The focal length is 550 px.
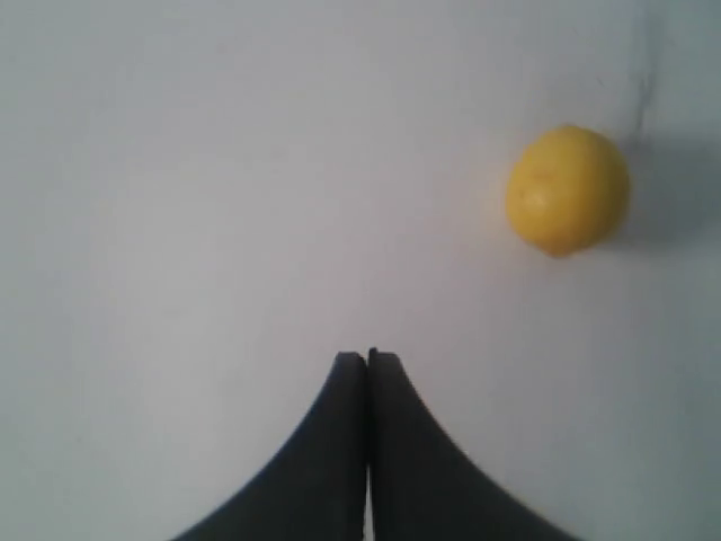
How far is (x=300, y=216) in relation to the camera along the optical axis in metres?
0.302

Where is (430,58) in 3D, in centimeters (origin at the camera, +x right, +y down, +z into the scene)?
(4.1, -10.6, 31.4)

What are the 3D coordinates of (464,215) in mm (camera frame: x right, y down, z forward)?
(58, -16, 301)

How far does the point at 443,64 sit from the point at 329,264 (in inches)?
5.09

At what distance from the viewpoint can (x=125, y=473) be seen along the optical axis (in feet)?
0.939

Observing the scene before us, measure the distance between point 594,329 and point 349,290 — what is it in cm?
13.0

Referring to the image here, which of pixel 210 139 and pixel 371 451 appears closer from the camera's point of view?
pixel 371 451

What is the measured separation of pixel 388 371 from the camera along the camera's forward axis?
0.105 meters

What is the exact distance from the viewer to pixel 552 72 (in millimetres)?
312

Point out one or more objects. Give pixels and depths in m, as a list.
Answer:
- lemon (567, 188): 0.243 m

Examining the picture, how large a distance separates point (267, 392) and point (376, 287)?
0.079m

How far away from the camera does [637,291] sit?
294mm

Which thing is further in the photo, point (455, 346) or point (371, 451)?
point (455, 346)

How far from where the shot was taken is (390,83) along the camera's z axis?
1.024 ft

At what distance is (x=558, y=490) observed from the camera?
283 millimetres

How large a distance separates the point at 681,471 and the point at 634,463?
0.078 ft

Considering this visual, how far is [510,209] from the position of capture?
27.4 centimetres
